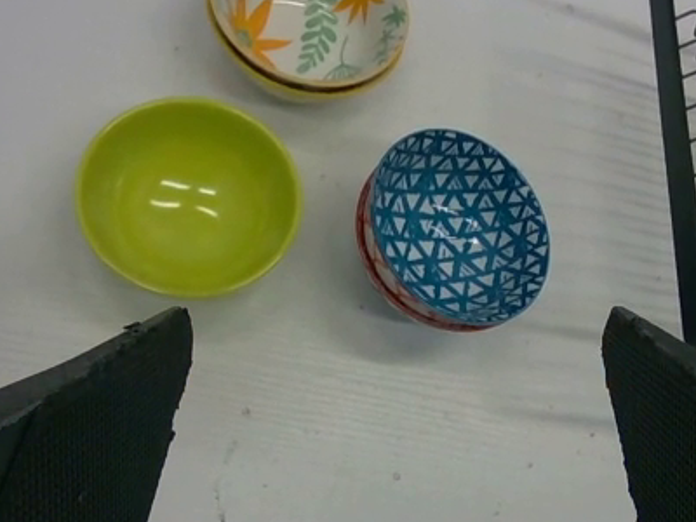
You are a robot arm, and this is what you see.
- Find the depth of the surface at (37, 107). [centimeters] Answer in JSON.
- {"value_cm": 41.2}
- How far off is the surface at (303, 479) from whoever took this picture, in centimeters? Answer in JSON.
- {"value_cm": 37.8}
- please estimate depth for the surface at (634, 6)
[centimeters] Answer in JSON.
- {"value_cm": 56.9}
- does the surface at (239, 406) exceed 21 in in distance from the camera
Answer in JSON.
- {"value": false}
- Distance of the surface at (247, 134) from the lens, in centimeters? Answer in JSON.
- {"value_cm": 38.1}
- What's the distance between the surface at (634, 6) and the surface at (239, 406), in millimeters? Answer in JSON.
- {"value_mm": 475}
